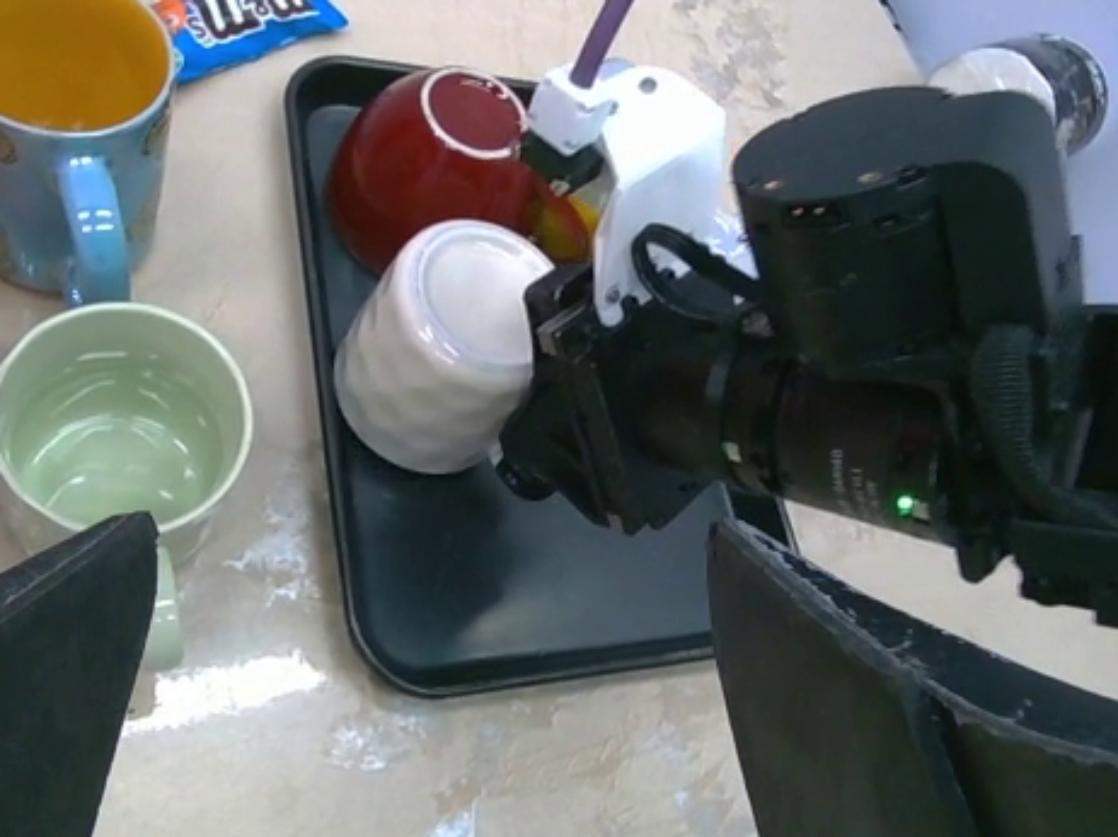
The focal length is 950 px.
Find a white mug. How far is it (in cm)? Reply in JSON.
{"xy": [434, 359], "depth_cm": 37.0}
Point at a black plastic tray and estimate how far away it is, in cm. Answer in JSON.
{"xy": [482, 589], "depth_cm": 43.6}
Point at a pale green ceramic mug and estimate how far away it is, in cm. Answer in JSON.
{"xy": [117, 407], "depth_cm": 38.6}
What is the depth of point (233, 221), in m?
0.47
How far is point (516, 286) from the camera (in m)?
0.40
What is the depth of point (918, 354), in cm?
22.7
